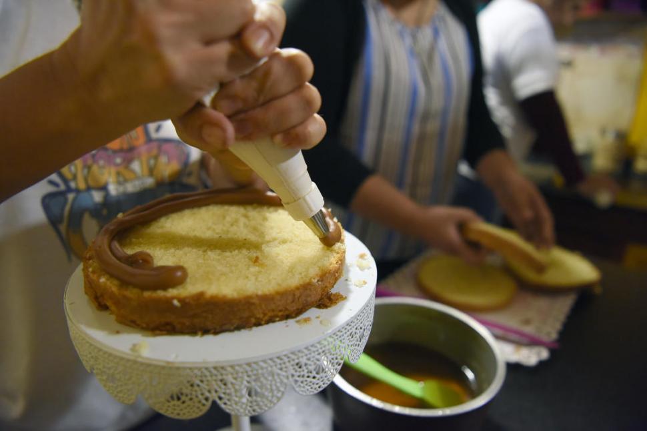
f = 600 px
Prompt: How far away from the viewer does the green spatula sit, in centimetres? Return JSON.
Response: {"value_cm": 59.6}

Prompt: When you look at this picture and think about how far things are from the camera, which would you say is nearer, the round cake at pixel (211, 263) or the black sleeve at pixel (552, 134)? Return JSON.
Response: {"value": "round cake"}

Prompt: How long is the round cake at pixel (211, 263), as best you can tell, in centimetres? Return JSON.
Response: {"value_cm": 20.0}

